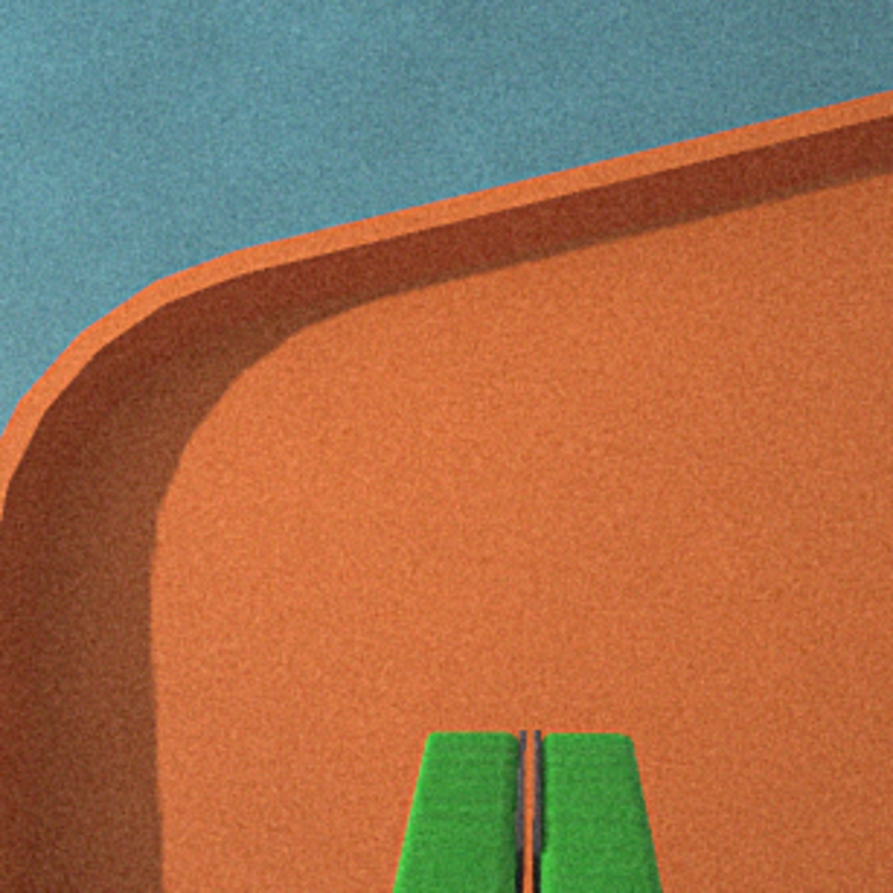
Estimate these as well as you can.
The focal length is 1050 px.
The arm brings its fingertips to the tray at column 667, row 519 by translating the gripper 0.023 m to the right, 0.013 m up and 0.069 m forward.
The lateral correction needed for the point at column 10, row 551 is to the left.
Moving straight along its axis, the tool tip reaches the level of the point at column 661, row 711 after 0.052 m.
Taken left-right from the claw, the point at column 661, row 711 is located 0.020 m to the right.
